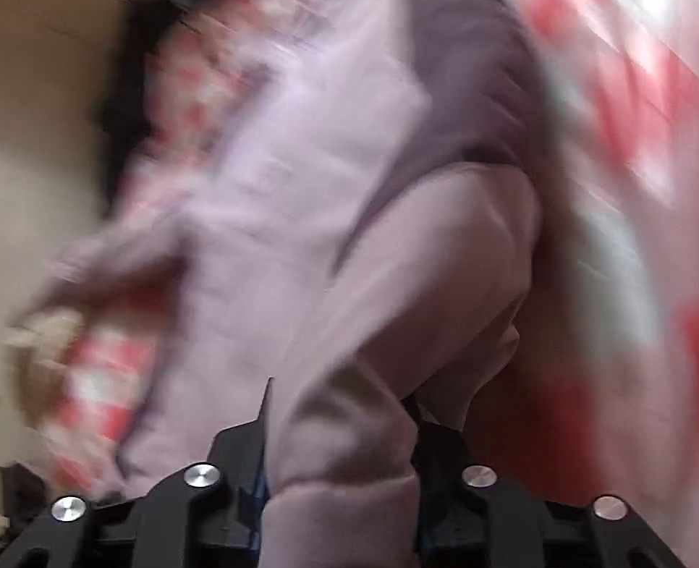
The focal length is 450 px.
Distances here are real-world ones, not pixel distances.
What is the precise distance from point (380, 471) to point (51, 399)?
30.50 inches

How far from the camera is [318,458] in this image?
7.7 cm

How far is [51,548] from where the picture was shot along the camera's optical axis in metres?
0.05

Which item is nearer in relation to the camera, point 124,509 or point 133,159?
point 124,509

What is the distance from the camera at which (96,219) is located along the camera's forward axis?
3.607 ft

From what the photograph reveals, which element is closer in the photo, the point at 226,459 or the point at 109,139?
the point at 226,459

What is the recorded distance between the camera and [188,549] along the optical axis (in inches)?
2.36

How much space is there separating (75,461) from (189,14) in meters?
1.09

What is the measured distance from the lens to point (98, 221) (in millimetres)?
1103

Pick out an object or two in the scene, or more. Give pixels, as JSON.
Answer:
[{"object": "jacket", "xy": [335, 213]}]

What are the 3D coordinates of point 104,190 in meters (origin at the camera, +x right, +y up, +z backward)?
(-0.711, 0.272, -1.135)

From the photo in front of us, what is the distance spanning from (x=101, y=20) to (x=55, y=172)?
520mm

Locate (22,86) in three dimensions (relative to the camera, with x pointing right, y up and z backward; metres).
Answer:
(-1.032, 0.631, -1.026)

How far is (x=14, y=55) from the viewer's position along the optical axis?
40.17 inches

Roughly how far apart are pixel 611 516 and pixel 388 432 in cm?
4.8

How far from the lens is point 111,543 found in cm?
6.3

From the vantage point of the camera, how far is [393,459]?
80 millimetres
